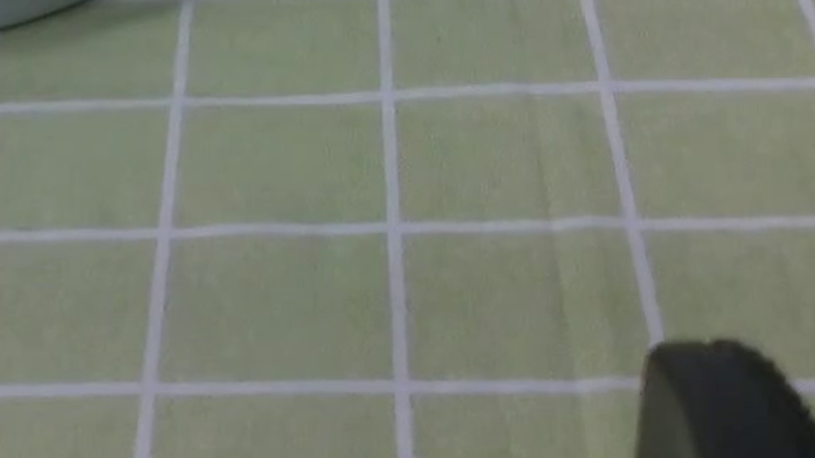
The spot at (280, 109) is 0.000 m above the table.
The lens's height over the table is 0.231 m.
